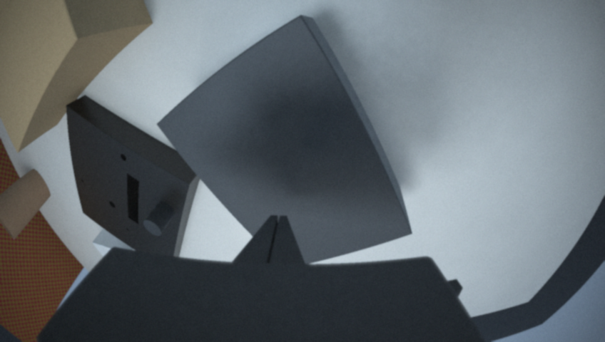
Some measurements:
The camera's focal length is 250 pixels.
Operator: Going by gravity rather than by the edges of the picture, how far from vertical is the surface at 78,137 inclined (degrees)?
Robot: 90
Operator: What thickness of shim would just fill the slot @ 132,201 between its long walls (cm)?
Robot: 1.6
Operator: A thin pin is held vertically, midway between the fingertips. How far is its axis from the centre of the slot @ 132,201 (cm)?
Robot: 18.5
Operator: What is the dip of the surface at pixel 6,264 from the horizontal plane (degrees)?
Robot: 90
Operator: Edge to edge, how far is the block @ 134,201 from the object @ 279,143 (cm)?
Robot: 4.0
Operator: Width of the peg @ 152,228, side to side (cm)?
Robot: 2.0
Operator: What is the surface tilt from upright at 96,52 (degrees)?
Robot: 0
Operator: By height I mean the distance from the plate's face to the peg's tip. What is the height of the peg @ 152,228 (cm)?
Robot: 2.7
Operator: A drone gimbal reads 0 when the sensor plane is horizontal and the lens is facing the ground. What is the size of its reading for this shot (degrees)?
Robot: 35
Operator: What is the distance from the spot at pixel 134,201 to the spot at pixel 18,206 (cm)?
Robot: 32.3
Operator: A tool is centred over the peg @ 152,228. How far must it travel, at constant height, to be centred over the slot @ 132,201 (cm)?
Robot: 4.7
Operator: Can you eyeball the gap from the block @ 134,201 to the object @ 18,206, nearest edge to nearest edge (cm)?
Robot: 18.4
